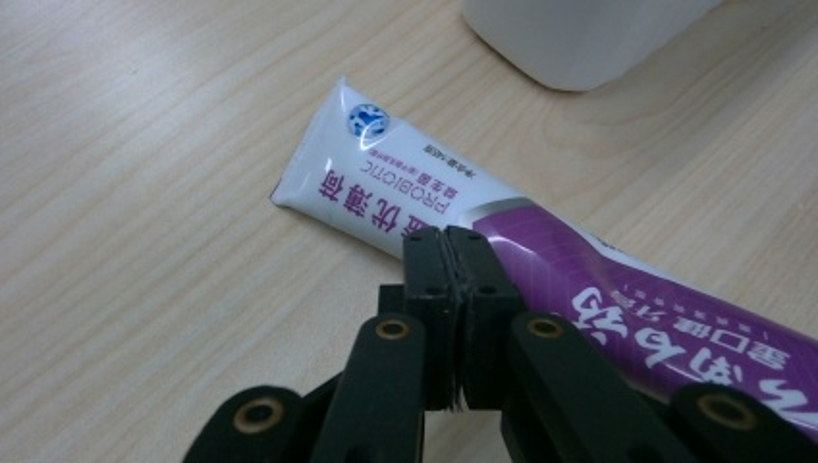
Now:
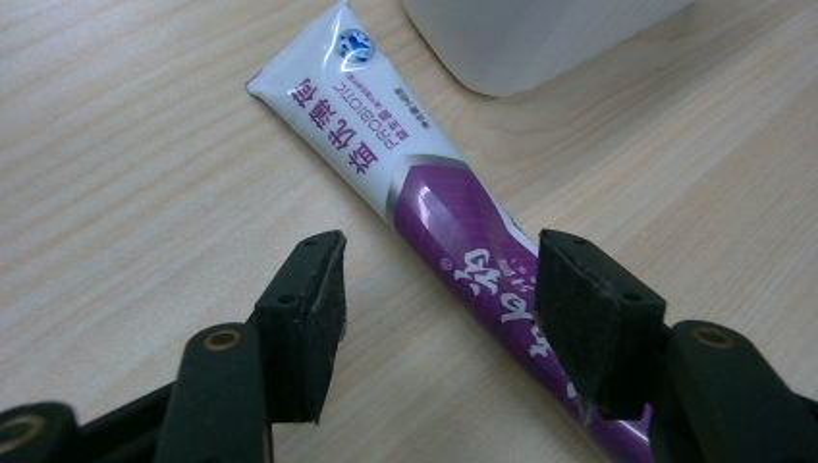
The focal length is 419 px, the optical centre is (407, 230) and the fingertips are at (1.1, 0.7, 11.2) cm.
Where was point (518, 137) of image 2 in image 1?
[617, 127]
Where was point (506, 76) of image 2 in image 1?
[591, 69]
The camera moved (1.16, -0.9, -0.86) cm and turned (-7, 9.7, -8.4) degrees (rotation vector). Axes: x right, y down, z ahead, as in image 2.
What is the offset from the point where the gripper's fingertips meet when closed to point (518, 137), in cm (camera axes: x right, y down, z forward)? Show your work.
Same point in image 1: (617, 127)
Lens distortion: small
With the camera's turn undone = (617, 127) rotated by (7, -9.7, 8.4) degrees = (555, 106)
Shift in x = 555 - 518 = 37 px
Pixels from centre = 555 - 407 = 148 px
Depth = (focal length × move right - pixels from centre × move ahead) / shift = (419 × 1.16 - 148 × (-0.86)) / 37 = (486.04 - (-127.28)) / 37 = 613.32 / 37 = 16.6 cm
Right of the camera = (x - centre x) × depth / focal length = (518 - 407) × 16.6 / 419 = 4.4 cm
Down from the camera = (y - centre y) × depth / focal length = (137 - 230) × 16.6 / 419 = -3.7 cm
Offset = (right, down, depth) - fingertips = (4.4, -3.7, 16.6) - (1.1, 0.7, 11.2) = (3.3, -4.4, 5.4) cm
Between the fingers? no
